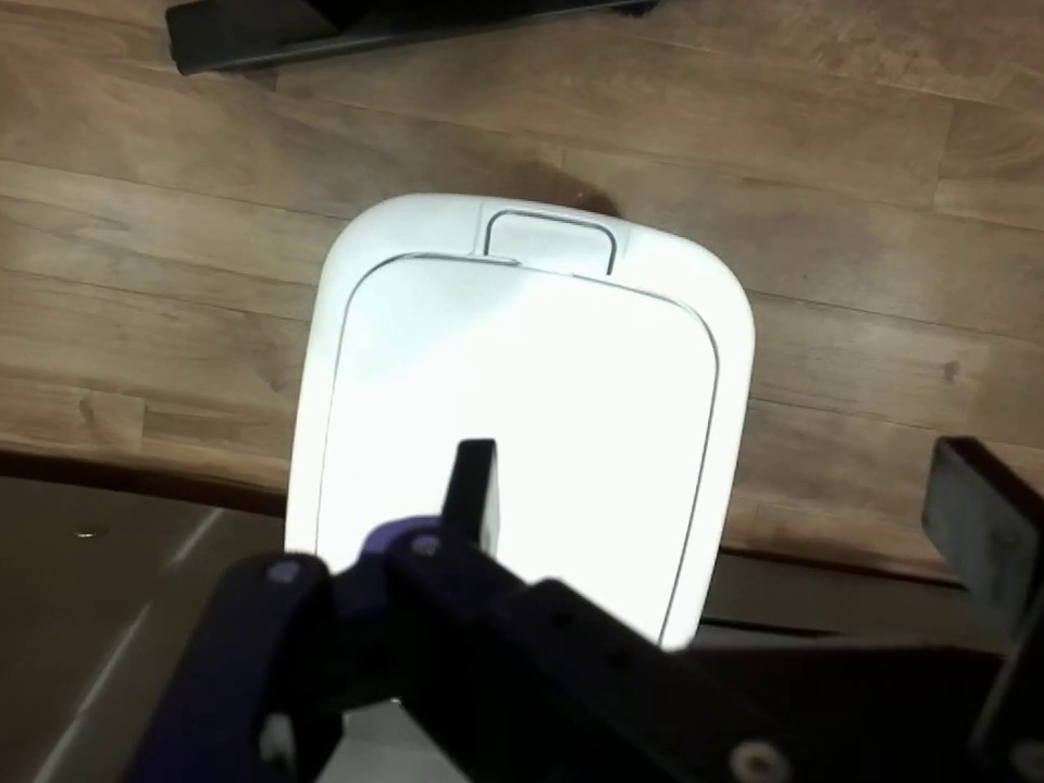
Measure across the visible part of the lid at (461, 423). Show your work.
Real size ~ 25.8 cm
Endpoints: (332, 396), (699, 475)
Apparent size = sqrt((699 - 332)**2 + (475 - 396)**2) = 375 px
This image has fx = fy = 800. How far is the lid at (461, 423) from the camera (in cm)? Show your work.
Depth = focal length * real size / apparent size = 800 * 25.8 / 375 = 55.0 cm
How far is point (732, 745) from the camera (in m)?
0.07
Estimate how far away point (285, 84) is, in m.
1.04
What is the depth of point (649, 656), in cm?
8.5
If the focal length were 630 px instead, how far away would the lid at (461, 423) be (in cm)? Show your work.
Depth = focal length * real size / apparent size = 630 * 25.8 / 375 = 43.3 cm
